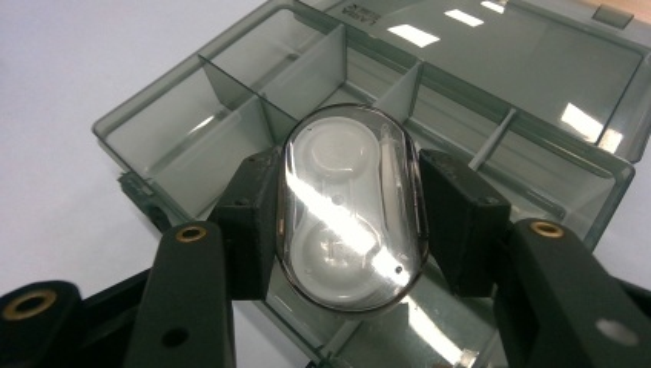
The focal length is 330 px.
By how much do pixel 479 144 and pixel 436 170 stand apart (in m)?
0.104

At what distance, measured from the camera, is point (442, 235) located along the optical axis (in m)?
0.088

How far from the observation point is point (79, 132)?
0.689 ft

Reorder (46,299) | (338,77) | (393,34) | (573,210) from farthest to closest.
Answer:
(393,34) → (338,77) → (573,210) → (46,299)

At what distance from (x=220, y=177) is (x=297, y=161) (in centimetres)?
8.1

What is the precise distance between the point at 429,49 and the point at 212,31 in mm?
158

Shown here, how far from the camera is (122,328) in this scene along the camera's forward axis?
6.4cm

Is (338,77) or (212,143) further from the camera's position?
(338,77)

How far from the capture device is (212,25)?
0.828 feet

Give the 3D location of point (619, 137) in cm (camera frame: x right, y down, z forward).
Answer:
(15.9, -2.6, 17.8)

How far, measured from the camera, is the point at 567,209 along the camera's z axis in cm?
16.1

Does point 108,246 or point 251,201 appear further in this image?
point 108,246

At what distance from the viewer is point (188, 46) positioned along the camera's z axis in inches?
9.53

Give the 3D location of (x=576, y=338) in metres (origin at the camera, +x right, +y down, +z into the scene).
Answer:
(0.036, 0.022, 0.048)

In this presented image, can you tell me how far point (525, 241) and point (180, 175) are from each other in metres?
0.132

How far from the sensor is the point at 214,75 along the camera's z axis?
0.176m

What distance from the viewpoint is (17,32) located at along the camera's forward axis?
10.53 inches
